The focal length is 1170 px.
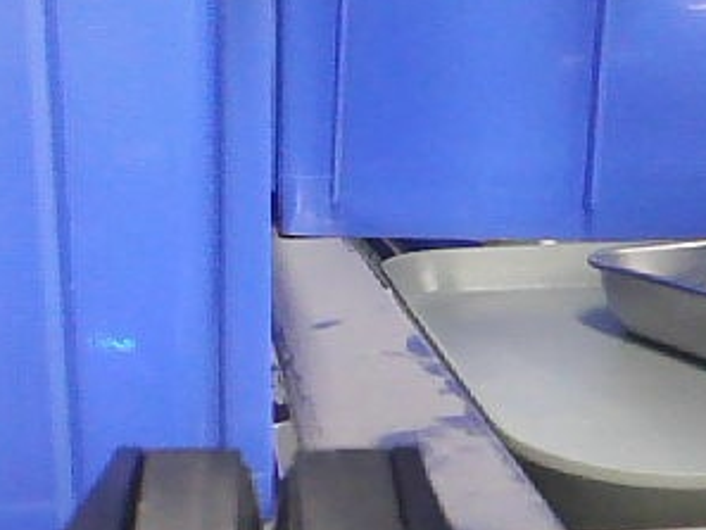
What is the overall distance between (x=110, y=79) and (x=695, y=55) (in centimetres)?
34.2

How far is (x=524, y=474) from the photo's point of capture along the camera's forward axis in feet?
0.814

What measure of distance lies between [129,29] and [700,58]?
34.1 cm

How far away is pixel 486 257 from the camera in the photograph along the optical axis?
46.9 centimetres

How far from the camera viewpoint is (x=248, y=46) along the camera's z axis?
0.202m

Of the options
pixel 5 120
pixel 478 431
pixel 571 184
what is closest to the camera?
pixel 5 120

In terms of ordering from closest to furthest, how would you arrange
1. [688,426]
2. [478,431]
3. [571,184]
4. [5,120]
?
[5,120]
[478,431]
[688,426]
[571,184]

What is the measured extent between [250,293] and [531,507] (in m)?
0.068

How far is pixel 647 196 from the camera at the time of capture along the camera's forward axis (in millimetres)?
481

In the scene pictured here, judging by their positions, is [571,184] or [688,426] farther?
[571,184]

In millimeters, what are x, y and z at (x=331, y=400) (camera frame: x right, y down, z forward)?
(-6, 34, 302)

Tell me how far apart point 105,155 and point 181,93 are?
1.6 centimetres

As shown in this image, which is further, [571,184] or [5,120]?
[571,184]

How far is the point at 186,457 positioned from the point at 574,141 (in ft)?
1.277

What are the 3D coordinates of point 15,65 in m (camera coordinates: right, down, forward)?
(-0.053, -0.031, 0.179)

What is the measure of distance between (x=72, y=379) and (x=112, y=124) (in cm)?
4.3

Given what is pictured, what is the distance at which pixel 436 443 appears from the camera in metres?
0.259

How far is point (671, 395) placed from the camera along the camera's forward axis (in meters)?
0.370

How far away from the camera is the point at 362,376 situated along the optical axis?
0.301 meters

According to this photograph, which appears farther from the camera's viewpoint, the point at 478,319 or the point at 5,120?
the point at 478,319

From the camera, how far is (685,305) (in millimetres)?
365

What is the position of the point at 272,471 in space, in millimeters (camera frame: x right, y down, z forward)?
(-19, 48, 278)

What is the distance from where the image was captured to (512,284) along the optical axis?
45.9 cm
